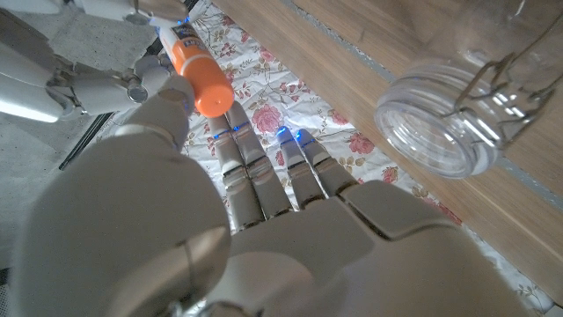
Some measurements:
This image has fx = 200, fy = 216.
**Question:** Is pixel [328, 34] less than 10 centimetres from the camera?
**Answer:** no

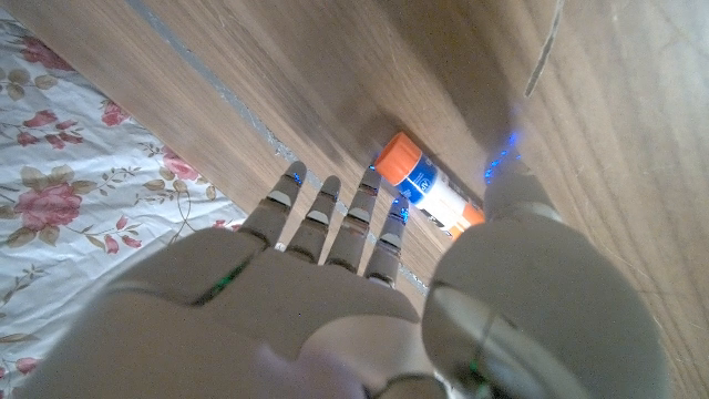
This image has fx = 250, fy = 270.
**Question:** Is pixel [245, 163] less than 10 centimetres from the camera?
**Answer:** no

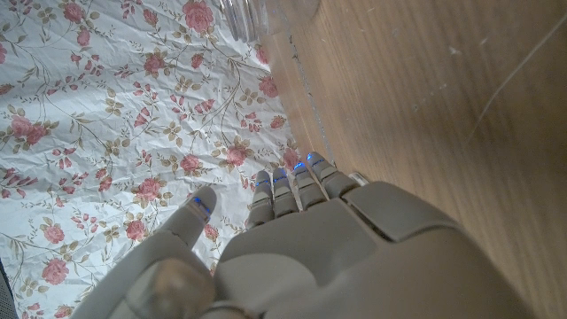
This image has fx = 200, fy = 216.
**Question:** Is pixel [127, 247] less than 30 centimetres from the camera?
**Answer:** no

